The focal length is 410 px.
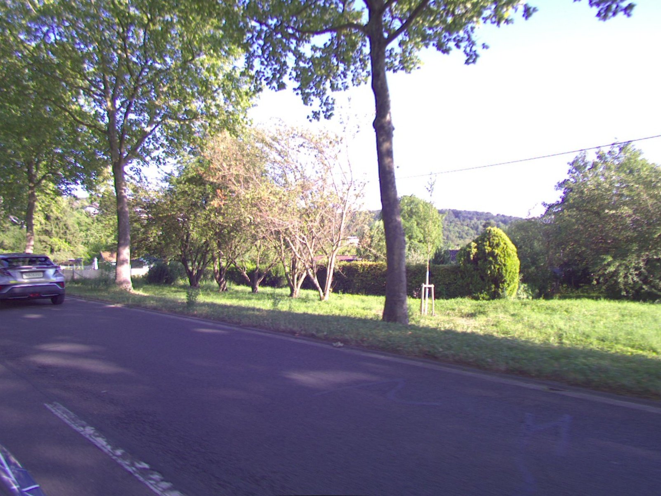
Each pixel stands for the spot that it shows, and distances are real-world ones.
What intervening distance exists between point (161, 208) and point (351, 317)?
13.6 m

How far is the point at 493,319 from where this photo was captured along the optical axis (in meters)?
15.6

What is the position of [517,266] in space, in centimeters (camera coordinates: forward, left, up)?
(2285, -1026, -99)

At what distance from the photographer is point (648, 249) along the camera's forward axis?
24.3 metres

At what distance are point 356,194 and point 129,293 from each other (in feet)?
45.6

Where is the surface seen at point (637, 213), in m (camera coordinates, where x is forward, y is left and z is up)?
(22.81, -16.79, 1.87)

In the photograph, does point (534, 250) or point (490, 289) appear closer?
point (490, 289)

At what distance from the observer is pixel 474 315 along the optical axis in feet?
60.0

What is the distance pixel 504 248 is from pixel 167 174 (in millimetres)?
22026

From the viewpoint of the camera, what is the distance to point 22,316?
9.72 m

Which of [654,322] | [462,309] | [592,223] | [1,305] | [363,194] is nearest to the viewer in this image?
[1,305]

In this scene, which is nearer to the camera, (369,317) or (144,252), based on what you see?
(369,317)

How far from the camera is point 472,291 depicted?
77.9ft

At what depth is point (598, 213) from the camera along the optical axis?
2654cm

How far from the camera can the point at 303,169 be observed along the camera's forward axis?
84.0 ft

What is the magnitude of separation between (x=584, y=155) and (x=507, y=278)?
64.4 ft

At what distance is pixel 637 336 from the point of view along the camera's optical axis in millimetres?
12493

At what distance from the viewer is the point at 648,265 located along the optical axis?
2397 centimetres

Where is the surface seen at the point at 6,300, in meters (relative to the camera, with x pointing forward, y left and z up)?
(10.11, 8.04, -1.26)

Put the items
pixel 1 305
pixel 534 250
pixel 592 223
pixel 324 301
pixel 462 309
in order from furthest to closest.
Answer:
1. pixel 592 223
2. pixel 534 250
3. pixel 324 301
4. pixel 462 309
5. pixel 1 305

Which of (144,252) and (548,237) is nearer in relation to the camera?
(548,237)

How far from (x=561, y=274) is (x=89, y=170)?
3806 centimetres

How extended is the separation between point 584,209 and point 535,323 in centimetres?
1556
